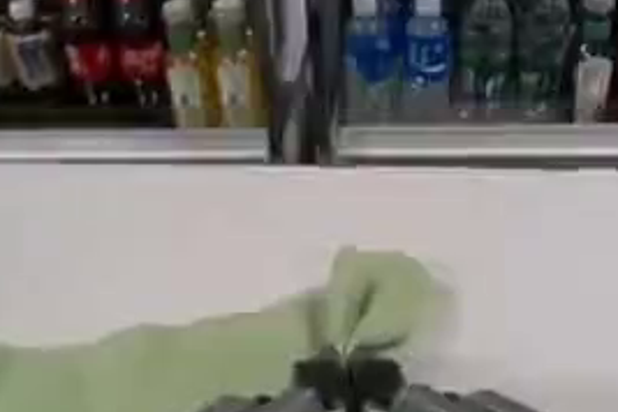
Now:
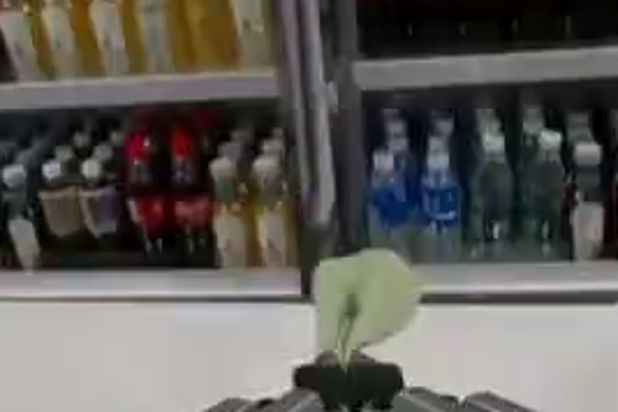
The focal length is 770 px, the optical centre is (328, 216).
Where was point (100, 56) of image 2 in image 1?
out of view
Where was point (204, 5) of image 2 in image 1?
out of view
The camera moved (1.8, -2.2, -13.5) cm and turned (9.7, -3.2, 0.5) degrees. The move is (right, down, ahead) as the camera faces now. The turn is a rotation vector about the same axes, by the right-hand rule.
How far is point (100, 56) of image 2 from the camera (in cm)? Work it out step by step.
Same point in image 1: out of view, so can't triangulate
Depth ~ 117.5 cm
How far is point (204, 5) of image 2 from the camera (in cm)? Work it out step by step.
Same point in image 1: out of view, so can't triangulate
Depth ~ 112.0 cm
